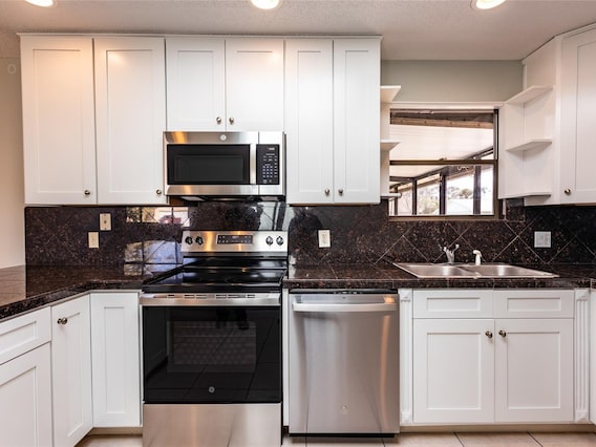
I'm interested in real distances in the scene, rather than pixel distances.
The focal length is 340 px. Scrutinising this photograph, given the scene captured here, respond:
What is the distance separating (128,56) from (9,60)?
1058 millimetres

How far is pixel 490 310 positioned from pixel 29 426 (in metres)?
2.19

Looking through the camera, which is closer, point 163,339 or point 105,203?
point 163,339

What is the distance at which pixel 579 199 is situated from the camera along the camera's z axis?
198 cm

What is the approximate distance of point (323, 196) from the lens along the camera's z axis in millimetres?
2084

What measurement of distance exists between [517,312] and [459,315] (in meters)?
0.31

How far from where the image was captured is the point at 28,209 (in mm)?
2464

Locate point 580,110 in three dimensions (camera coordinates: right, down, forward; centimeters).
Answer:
(165, -66, 196)

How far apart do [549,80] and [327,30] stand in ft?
4.60

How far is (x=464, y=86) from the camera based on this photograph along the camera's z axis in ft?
7.88

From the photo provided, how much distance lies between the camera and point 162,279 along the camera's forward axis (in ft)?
6.36

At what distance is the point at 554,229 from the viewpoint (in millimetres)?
2363

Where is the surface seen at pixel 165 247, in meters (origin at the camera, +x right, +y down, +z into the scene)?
(-0.92, 0.16, 2.42)

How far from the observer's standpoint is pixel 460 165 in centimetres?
247

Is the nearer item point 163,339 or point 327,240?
point 163,339

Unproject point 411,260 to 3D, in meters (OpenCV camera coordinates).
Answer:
(0.81, 0.26, 2.41)

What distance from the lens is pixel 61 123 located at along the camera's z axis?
83.1 inches

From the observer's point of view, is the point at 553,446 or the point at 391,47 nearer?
the point at 553,446

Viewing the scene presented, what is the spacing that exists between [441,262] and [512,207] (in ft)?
2.13

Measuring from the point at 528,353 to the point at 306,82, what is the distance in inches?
77.0

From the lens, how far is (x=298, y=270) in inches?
84.9
